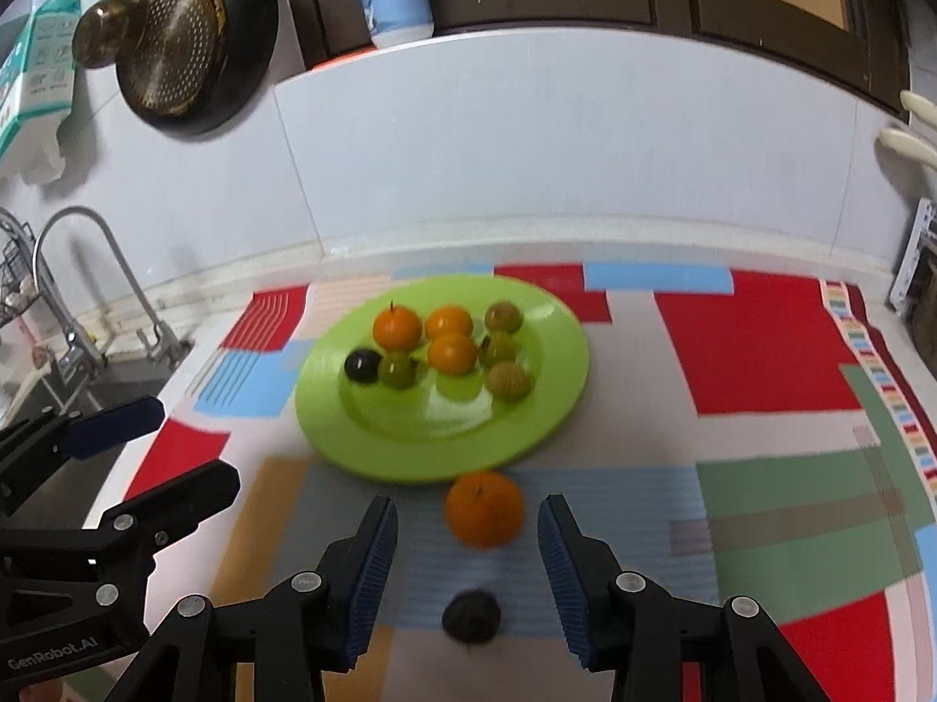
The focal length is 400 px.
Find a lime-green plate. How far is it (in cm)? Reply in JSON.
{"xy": [434, 430], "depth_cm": 25.9}
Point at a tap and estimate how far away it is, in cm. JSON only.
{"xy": [165, 347], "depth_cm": 39.7}
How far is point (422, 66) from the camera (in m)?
0.253
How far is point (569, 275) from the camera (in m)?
0.354
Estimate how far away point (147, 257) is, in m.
0.417
